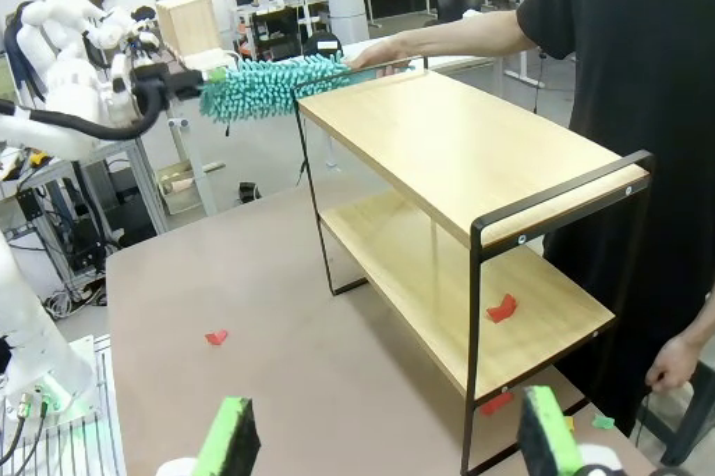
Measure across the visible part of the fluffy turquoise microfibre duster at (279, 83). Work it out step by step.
True size ≈ 9.7 cm
Endpoints: (277, 63), (284, 113)
Apparent size = √((284 − 277)² + (113 − 63)²) = 50 px
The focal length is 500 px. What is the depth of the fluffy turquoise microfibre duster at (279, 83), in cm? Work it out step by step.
Distance = focal length × true size ÷ apparent size = 500 × 9.7 ÷ 50 = 97.0 cm
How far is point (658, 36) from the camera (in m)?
0.50
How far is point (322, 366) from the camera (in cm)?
72.1
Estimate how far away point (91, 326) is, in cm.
214.1
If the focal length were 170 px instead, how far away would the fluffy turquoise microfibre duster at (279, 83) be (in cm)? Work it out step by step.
Distance = focal length × true size ÷ apparent size = 170 × 9.7 ÷ 50 = 33.0 cm
